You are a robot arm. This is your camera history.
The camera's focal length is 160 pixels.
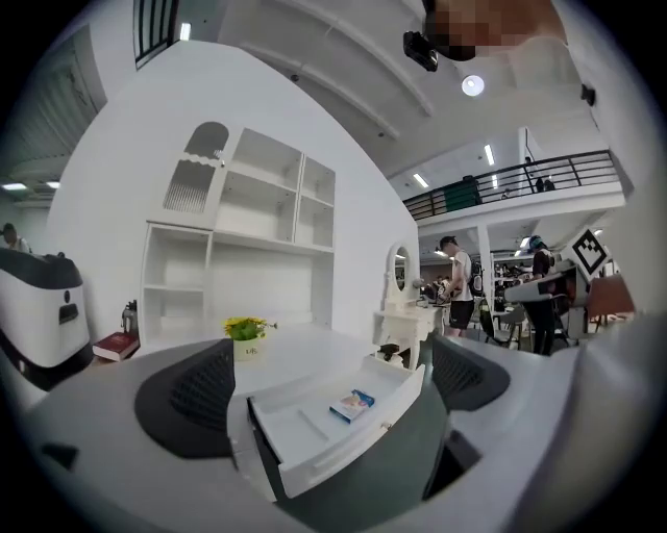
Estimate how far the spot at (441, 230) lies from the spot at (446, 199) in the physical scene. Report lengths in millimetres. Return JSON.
{"value_mm": 933}
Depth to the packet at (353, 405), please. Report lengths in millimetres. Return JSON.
{"value_mm": 410}
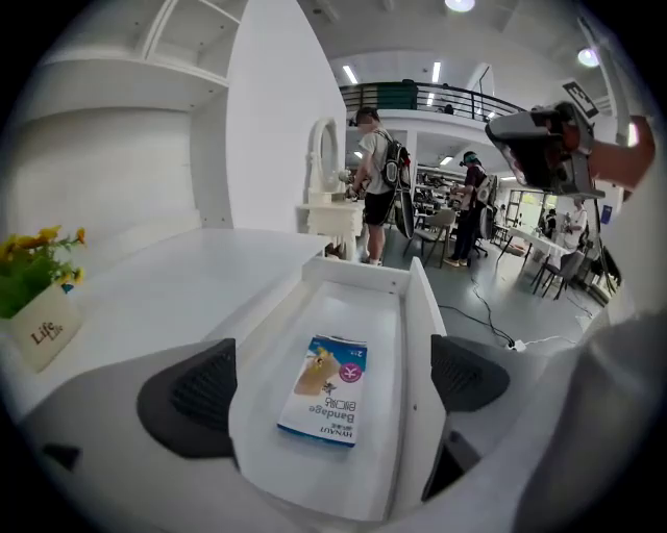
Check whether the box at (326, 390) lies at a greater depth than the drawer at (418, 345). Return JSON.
{"value": false}
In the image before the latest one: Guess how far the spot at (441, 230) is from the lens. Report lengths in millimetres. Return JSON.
{"value_mm": 3632}
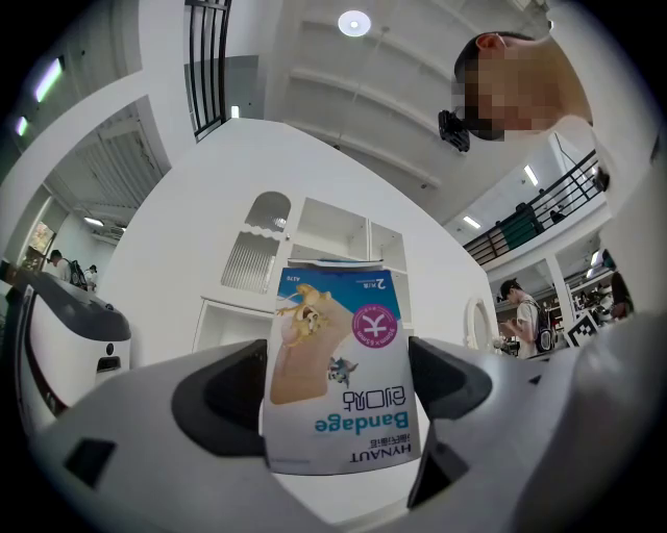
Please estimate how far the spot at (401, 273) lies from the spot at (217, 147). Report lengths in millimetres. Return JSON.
{"value_mm": 2086}
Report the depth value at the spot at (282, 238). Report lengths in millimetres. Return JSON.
{"value_mm": 665}
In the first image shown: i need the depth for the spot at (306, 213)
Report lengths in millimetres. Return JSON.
{"value_mm": 1133}
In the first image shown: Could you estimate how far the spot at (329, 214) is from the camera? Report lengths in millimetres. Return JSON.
{"value_mm": 1073}
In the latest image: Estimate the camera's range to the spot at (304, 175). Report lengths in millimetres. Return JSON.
{"value_mm": 1304}
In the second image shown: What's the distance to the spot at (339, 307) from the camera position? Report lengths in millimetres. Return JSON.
{"value_mm": 334}
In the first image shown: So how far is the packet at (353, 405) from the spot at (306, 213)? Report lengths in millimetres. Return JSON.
{"value_mm": 1149}
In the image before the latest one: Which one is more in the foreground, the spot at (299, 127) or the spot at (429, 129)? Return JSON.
{"value": "spot at (299, 127)"}
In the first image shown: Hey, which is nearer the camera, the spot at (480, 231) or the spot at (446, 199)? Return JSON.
{"value": "spot at (480, 231)"}
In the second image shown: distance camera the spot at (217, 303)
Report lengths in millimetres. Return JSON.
{"value_mm": 161}
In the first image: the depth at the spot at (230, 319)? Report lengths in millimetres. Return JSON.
{"value_mm": 501}
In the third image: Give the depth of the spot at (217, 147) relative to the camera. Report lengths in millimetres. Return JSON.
{"value_mm": 1173}
